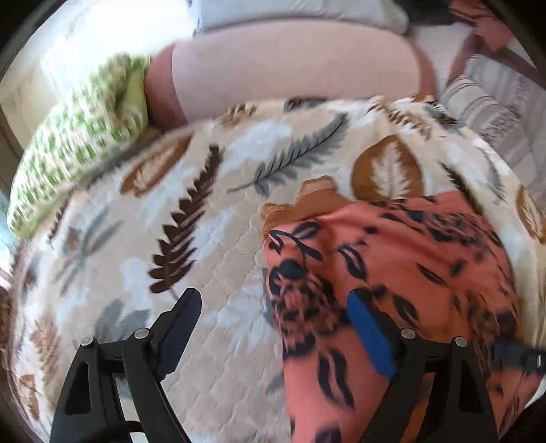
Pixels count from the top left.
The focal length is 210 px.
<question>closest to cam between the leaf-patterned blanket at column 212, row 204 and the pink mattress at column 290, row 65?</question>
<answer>leaf-patterned blanket</answer>
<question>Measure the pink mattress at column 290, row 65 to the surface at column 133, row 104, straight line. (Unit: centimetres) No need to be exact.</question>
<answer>35</answer>
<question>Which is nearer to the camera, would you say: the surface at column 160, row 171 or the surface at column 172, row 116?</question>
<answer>surface at column 160, row 171</answer>
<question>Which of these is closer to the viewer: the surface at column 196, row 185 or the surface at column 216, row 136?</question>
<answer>surface at column 196, row 185</answer>
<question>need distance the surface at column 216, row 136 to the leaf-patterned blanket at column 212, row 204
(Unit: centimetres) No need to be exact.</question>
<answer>16</answer>
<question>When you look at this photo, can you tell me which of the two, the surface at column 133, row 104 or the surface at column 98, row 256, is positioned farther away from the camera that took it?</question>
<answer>surface at column 133, row 104</answer>
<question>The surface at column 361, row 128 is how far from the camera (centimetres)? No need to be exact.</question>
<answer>29</answer>
